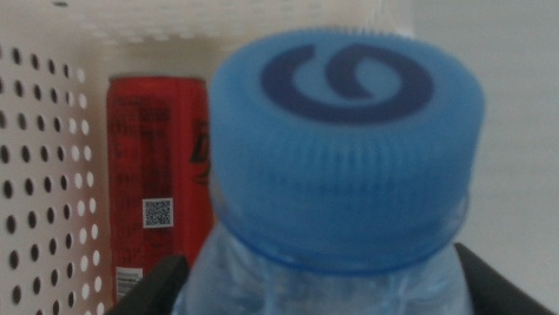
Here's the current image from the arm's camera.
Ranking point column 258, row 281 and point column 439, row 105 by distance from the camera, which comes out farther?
point column 439, row 105
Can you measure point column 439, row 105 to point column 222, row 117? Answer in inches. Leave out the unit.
5.8
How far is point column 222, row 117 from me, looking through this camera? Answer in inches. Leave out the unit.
9.4
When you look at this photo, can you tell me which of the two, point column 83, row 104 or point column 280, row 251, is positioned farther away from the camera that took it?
point column 83, row 104
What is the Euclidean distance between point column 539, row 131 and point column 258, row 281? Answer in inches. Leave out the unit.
9.6
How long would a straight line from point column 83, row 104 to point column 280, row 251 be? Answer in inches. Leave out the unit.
6.6
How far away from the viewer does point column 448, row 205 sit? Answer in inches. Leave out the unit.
13.3
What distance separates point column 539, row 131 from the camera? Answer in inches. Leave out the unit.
13.2
